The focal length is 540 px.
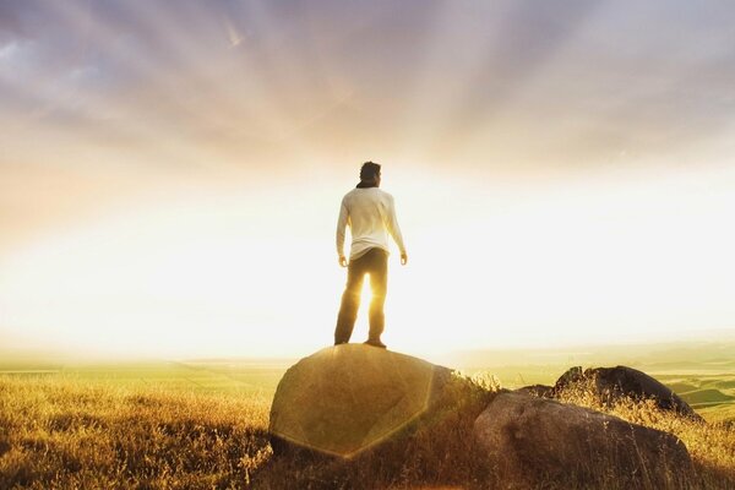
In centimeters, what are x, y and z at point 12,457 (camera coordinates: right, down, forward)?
(-447, 268, 680)

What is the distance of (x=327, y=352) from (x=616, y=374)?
11.3 metres

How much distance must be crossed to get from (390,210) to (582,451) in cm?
457

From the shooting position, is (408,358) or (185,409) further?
(185,409)

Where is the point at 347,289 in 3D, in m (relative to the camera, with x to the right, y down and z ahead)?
(-0.33, 0.74, 8.88)

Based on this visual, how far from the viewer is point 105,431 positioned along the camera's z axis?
8.37 metres

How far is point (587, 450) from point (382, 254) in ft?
13.4

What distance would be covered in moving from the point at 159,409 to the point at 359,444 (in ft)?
14.4

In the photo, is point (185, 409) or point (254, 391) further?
point (254, 391)

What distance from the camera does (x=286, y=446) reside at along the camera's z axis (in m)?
7.95

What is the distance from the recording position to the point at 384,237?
9.03 meters

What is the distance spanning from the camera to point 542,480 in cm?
641

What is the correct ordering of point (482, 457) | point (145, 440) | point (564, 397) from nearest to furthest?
point (482, 457), point (145, 440), point (564, 397)

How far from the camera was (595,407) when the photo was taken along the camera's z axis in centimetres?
1162

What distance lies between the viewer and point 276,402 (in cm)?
861

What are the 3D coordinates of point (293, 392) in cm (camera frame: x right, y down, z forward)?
(-115, 229, 838)

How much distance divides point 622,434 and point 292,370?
4842mm

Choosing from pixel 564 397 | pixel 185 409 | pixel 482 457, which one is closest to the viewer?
pixel 482 457

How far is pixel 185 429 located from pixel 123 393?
3273 mm

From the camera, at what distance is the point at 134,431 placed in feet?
27.9

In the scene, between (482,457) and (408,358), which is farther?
(408,358)

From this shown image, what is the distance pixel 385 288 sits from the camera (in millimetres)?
8781

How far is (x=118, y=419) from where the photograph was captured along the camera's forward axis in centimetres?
913
